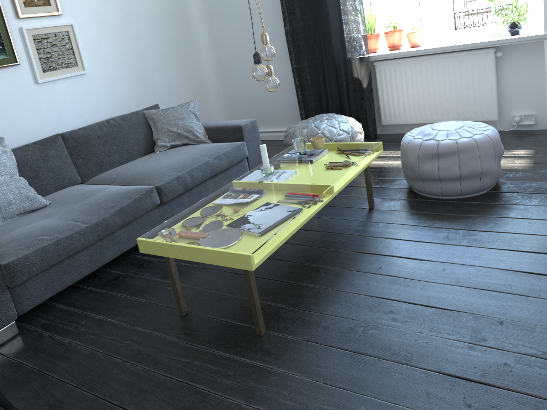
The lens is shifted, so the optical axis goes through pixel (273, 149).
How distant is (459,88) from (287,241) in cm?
223

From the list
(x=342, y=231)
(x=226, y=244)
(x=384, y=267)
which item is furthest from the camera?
(x=226, y=244)

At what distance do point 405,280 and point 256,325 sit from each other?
69 centimetres

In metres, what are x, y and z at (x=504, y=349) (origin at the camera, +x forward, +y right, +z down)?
(1.57, 0.77, 0.67)

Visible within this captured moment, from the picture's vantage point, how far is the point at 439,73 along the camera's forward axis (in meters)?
3.99

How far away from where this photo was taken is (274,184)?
436 inches

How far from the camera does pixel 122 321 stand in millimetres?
2142

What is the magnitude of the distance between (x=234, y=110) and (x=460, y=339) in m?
3.92

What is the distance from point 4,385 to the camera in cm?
185

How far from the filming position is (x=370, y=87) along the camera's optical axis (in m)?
4.20

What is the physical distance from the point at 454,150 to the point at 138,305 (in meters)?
1.90

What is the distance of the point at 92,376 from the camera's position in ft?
5.93

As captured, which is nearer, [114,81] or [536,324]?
[536,324]

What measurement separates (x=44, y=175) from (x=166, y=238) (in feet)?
27.8

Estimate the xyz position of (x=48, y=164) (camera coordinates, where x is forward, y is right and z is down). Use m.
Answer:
(3.08, -1.47, 0.10)

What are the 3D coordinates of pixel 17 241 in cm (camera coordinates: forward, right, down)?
(228, -124, 45)

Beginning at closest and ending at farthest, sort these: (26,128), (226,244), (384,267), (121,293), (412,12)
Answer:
(384,267), (121,293), (26,128), (412,12), (226,244)

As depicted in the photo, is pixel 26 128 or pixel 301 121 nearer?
pixel 26 128

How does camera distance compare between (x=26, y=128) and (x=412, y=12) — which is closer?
(x=26, y=128)

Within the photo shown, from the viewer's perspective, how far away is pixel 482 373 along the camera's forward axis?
148 centimetres

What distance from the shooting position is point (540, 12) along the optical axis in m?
3.86

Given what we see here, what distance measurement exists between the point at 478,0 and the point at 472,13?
0.61 ft

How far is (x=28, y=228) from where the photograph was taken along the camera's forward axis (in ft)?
7.94
